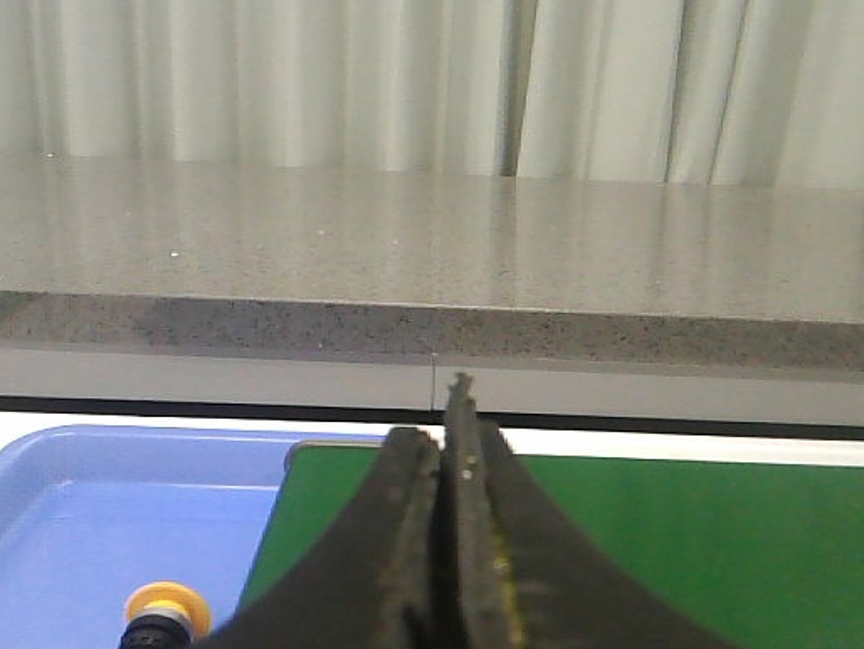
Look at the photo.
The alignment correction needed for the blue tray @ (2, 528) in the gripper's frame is 0.240 m left and 0.216 m down.
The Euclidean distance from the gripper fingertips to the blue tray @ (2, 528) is 0.439 m.
